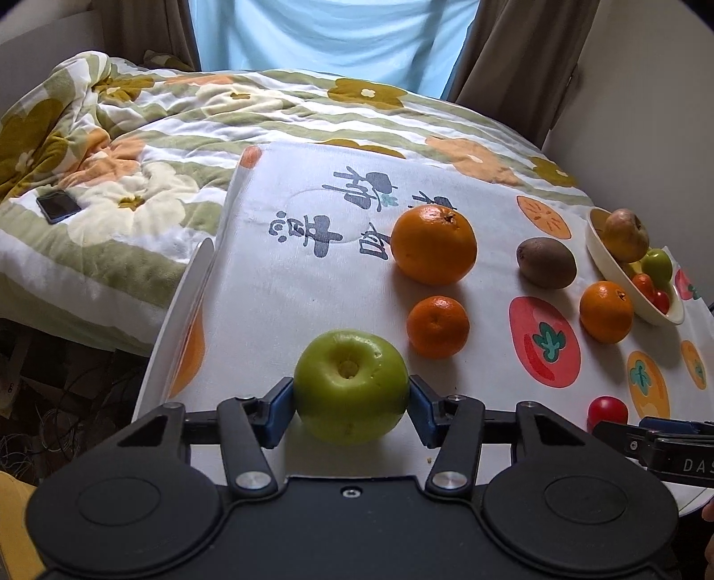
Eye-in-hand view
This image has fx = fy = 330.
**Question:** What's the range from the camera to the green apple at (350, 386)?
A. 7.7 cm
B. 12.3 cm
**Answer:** B

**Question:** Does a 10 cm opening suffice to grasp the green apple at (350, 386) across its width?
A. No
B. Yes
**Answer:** B

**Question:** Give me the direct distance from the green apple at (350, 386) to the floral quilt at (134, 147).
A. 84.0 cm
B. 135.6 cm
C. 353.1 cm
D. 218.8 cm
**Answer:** A

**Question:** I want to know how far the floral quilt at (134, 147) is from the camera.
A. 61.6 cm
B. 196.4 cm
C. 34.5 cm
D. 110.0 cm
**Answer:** A

